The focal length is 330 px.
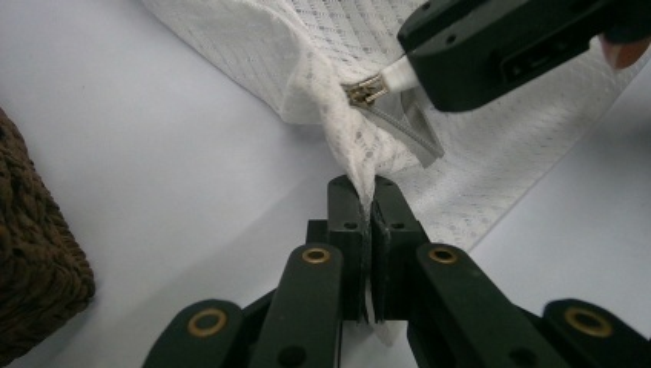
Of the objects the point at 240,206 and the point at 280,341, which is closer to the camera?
the point at 280,341

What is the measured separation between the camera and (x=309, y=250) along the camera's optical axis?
69mm

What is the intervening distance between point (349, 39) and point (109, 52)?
0.334 feet

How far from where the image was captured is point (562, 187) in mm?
134

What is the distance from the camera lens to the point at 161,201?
0.362 ft

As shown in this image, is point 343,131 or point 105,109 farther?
point 105,109

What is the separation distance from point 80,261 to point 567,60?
0.136 metres

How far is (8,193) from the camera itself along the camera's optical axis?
77 mm

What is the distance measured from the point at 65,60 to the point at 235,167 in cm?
8.8

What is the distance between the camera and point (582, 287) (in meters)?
0.114

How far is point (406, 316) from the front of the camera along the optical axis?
0.242 feet

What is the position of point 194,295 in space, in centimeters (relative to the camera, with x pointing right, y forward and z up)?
(-3.8, 9.7, -3.2)

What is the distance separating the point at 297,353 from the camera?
46 millimetres

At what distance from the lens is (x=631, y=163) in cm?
14.5

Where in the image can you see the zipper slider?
[364, 91]

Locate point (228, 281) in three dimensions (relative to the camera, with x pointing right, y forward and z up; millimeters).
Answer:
(-29, 100, -29)

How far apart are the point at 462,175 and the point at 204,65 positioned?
11.7 centimetres

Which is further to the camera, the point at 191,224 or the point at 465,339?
the point at 191,224
